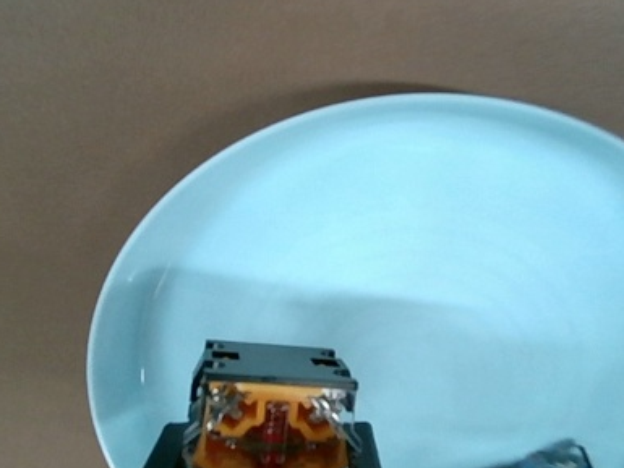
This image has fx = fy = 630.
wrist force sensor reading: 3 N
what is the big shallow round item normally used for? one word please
eating

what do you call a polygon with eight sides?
an octagon

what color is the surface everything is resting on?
the surface is brown.

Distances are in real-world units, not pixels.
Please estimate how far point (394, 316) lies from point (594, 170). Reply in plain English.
~0.067 m

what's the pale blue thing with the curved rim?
a plate

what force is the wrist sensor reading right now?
the wrist force sensor reads 3 N.

